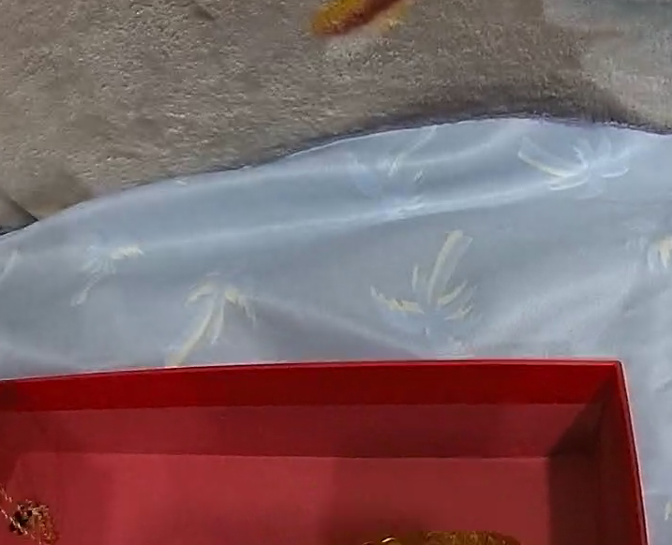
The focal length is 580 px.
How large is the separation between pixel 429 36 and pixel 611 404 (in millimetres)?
163

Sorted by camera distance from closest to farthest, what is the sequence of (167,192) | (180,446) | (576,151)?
(180,446) < (576,151) < (167,192)

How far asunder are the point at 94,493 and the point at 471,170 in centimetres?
19.8

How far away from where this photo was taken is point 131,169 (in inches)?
12.45

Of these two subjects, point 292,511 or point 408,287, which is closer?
point 292,511

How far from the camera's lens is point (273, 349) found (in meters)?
0.20

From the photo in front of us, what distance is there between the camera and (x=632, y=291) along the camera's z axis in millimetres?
171

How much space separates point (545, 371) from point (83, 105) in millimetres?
262

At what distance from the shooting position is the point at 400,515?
16.5 centimetres

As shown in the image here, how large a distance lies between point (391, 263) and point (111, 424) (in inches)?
4.65

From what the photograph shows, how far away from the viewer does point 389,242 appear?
228 millimetres

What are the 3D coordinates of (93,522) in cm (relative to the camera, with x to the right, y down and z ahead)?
(-9.4, 8.7, 18.9)

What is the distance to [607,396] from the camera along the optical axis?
0.450ft

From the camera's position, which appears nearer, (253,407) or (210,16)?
(253,407)

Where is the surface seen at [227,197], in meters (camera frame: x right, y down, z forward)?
(-0.051, -0.037, 0.269)

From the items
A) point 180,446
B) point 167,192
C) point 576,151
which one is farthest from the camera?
point 167,192

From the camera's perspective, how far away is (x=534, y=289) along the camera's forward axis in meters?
0.18

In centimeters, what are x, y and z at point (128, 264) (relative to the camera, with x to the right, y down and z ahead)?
(-10.2, -0.8, 27.5)

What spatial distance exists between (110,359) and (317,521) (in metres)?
0.12

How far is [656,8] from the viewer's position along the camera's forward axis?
183mm

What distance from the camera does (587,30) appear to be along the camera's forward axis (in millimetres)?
202

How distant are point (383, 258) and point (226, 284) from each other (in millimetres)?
64

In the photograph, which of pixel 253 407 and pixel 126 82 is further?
pixel 126 82
